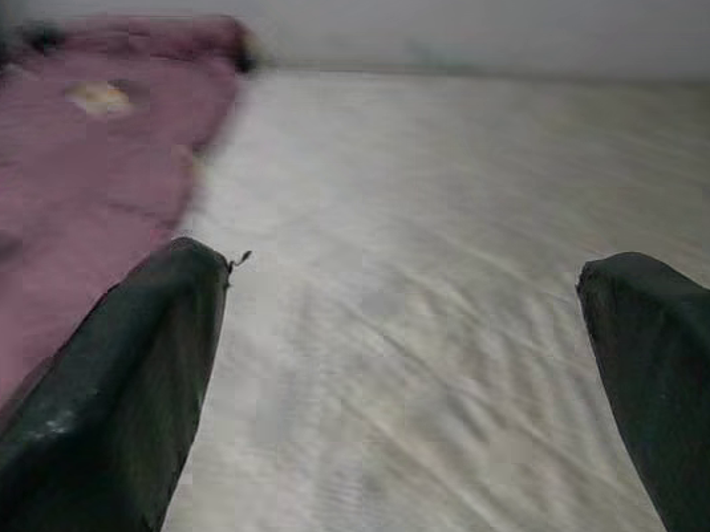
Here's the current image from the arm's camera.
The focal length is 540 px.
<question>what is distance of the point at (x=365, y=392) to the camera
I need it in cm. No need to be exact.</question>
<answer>approximately 49 cm</answer>
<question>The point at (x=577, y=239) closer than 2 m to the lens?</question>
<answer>yes</answer>
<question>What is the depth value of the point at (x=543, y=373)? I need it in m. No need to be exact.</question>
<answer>approximately 0.52 m</answer>
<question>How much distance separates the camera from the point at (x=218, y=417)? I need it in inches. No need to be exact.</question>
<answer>approximately 18 in</answer>
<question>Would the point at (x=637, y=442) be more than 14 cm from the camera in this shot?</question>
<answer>no</answer>
